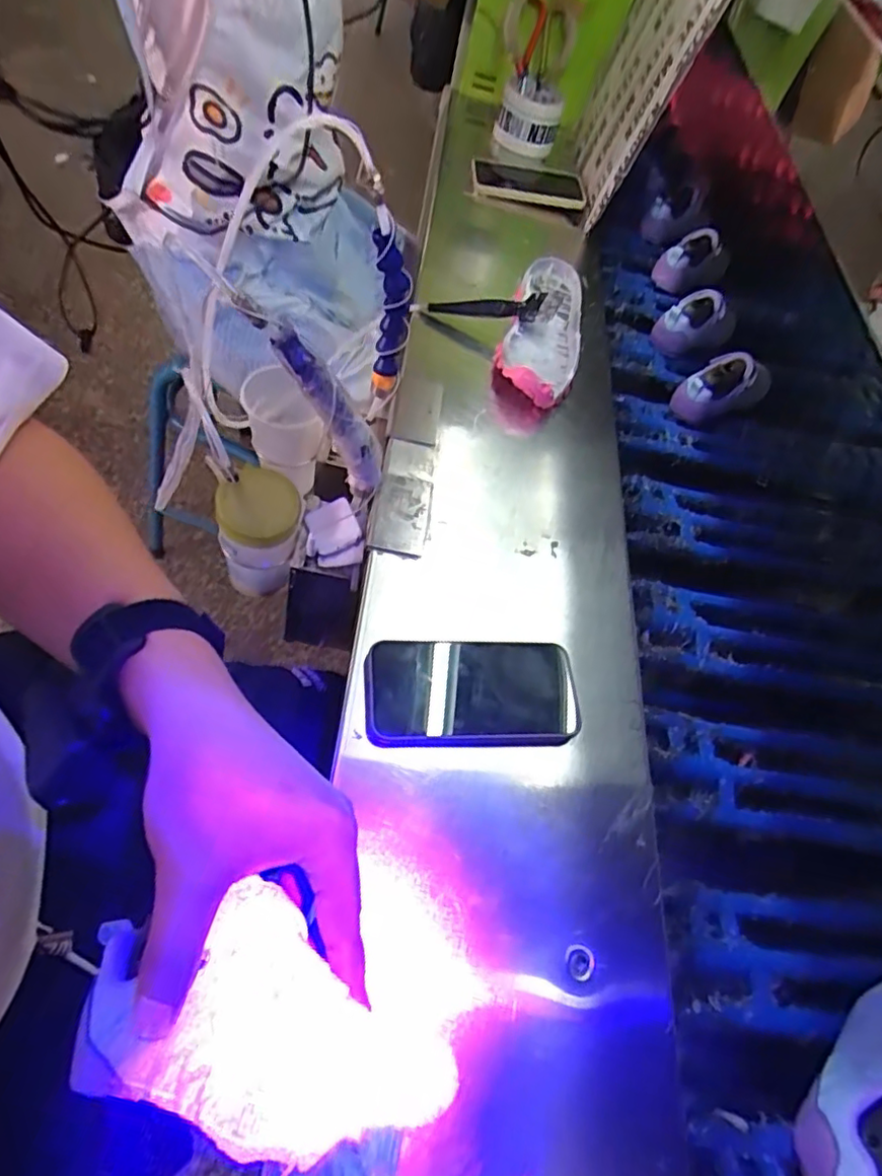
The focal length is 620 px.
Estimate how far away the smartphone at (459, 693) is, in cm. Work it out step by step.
Edge pixels: (364, 696), (575, 696)
Actual span across the line of sight ≈ 16.2 cm
Apparent span = 575 - 364 = 211 px
Distance from the camera = focal length · actual span / apparent span = 620 · 16.2 / 211 = 47.6 cm
